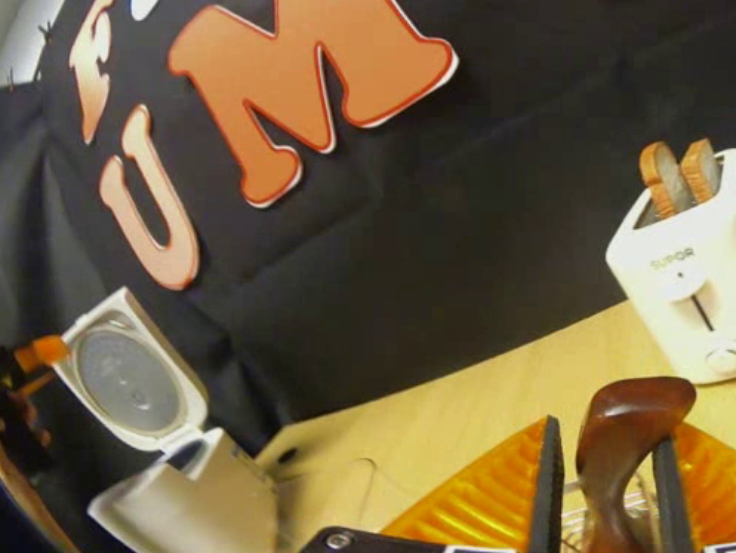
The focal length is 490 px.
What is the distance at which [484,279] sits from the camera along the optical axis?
42.5 centimetres

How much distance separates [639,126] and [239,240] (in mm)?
403

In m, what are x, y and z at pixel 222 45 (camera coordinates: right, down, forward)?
(-0.168, -0.232, 0.404)

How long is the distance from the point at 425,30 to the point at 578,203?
0.726 feet

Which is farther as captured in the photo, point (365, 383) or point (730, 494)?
point (365, 383)

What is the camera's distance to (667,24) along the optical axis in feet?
0.950

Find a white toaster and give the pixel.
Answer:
(708, 275)

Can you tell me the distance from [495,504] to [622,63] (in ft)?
1.283

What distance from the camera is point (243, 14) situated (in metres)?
0.389

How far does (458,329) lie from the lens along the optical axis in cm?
44.8

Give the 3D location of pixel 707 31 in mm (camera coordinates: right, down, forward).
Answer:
(275, -246, 281)

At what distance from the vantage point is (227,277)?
499 mm

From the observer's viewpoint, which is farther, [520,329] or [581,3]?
[520,329]

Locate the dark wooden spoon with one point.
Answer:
(619, 475)

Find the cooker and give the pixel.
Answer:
(187, 512)

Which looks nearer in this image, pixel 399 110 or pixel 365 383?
pixel 399 110

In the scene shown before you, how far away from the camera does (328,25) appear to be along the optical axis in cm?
37.1

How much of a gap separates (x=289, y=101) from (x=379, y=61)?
0.305ft

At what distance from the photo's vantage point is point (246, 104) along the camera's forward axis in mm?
416

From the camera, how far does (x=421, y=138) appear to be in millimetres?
390
